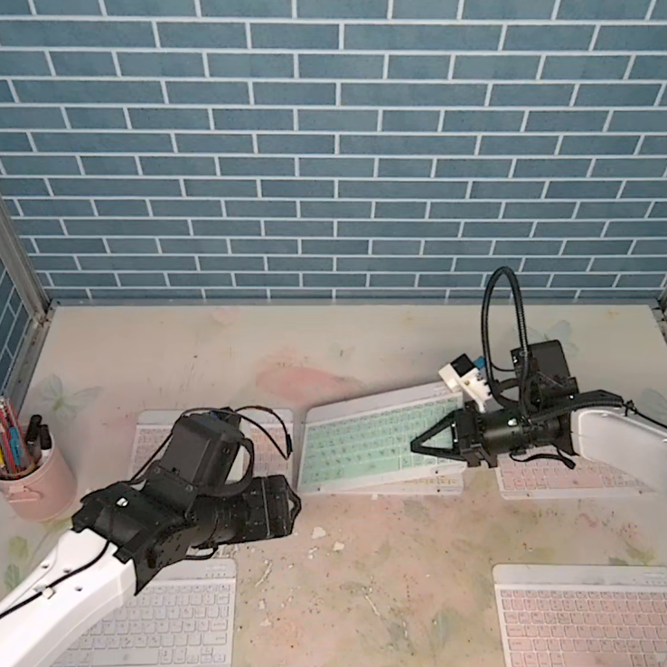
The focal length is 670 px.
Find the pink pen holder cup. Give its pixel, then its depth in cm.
(46, 493), 90.8 cm
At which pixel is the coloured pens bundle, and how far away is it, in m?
(16, 452), 0.884 m
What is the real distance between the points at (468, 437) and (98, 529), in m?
0.459
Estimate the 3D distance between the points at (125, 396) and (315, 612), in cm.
48.0
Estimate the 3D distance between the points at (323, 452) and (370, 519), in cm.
11.8
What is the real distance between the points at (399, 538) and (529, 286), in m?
0.569
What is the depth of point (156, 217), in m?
1.127
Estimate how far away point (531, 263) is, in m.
1.209
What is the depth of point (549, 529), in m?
0.962
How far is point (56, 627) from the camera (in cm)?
47.7
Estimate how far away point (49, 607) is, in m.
0.482
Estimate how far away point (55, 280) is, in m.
1.238
